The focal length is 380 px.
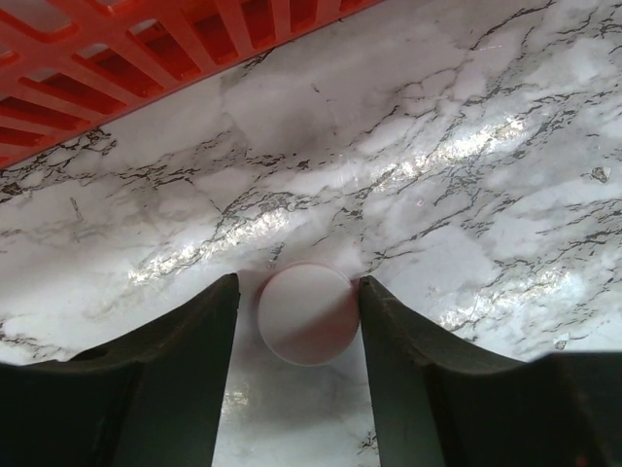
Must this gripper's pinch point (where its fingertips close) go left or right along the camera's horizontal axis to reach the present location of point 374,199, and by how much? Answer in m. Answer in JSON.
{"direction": "right", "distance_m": 0.031}

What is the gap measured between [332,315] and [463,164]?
7.9 centimetres

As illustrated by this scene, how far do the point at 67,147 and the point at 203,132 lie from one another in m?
0.057

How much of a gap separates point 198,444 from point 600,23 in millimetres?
207

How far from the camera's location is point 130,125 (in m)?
0.154

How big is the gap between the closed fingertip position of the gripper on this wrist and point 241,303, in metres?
0.025

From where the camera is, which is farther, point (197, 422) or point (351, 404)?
point (351, 404)

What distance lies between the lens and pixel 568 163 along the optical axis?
0.494 feet

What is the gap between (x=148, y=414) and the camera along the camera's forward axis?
72mm

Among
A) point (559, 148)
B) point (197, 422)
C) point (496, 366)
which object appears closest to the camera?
point (496, 366)

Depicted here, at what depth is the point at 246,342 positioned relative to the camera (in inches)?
6.10

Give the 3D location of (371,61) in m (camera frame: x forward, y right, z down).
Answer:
(0.151, 0.023, -0.070)

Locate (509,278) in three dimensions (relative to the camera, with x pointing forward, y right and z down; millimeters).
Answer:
(152, 79, 16)

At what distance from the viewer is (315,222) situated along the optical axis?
6.03 inches

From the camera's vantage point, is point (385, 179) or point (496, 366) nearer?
point (496, 366)

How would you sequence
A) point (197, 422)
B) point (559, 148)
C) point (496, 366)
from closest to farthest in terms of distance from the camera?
1. point (496, 366)
2. point (197, 422)
3. point (559, 148)

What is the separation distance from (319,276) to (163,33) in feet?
0.307

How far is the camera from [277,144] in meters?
0.153

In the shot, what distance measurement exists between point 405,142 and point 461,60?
0.129 feet

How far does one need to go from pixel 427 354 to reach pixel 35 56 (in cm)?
11.0

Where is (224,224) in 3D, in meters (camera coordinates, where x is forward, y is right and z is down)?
(0.154, -0.036, -0.006)

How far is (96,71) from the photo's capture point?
105 mm

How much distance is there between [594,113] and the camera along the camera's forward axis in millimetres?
150

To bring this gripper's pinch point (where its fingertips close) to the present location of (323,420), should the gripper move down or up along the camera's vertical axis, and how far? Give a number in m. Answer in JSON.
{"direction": "down", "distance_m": 0.056}

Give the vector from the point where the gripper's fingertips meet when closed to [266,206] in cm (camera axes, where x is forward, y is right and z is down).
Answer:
(0.4, -1.2, -3.1)

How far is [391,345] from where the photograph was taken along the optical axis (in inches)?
3.59

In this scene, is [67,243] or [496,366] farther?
[67,243]
